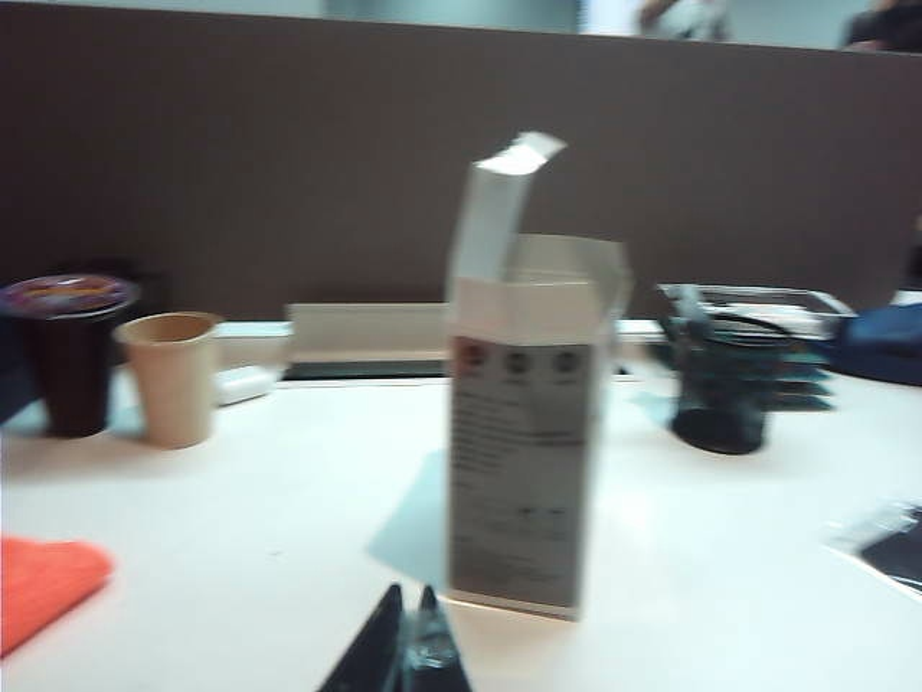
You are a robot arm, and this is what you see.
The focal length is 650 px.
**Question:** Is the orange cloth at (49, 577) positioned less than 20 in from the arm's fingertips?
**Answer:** yes

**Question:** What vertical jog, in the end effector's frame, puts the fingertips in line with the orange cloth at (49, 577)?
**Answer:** down 8.0 in

